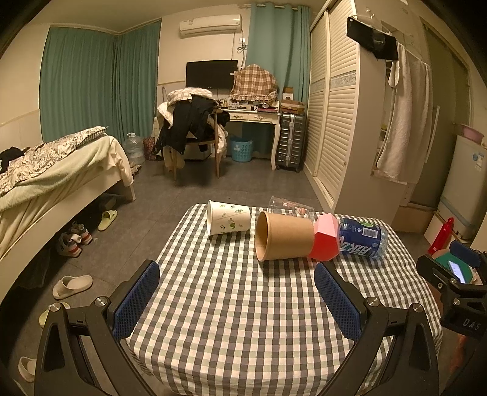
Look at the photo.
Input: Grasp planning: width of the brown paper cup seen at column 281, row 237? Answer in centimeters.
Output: 7.3
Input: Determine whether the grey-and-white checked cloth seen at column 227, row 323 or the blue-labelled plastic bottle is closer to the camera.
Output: grey-and-white checked cloth
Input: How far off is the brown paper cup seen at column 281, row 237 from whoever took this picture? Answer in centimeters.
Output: 28.9
